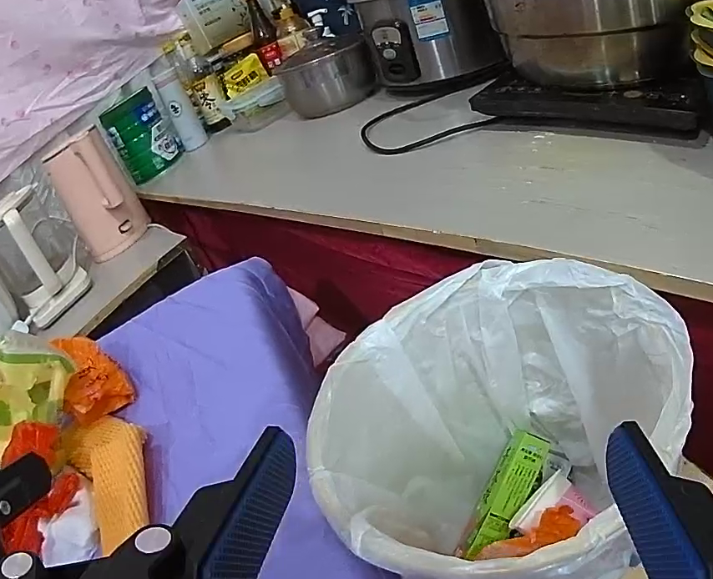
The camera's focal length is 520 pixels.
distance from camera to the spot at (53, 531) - 35.3 cm.
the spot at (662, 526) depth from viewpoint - 7.0 cm.
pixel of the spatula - No spatula visible.
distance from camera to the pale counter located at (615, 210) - 38.7 cm.
